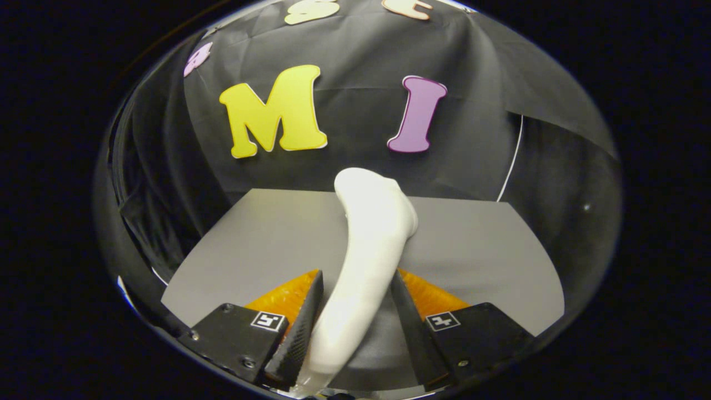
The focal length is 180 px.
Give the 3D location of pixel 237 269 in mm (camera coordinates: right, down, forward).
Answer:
(-139, 86, 152)

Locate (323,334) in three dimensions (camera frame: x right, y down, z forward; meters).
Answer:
(-0.022, 0.091, 0.076)

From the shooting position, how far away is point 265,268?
159mm

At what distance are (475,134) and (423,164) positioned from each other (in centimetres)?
23.1

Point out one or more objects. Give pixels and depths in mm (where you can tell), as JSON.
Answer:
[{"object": "steamer", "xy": [369, 244]}, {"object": "table", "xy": [250, 239], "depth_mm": 196}]

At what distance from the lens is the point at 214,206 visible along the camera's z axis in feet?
0.70

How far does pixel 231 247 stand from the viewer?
179 millimetres

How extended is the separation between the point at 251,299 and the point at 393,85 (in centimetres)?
59.6

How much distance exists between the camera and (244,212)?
9.81 inches

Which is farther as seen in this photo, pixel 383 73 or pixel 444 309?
pixel 383 73

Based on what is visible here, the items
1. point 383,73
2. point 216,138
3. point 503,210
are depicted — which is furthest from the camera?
point 216,138

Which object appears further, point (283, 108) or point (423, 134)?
point (423, 134)

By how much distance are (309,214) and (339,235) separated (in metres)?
0.07

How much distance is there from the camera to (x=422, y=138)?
0.53 metres

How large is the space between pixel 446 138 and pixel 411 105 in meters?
0.17

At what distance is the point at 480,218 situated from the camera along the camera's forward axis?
0.23 metres

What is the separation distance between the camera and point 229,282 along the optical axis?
0.436 ft

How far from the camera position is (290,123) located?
438 mm
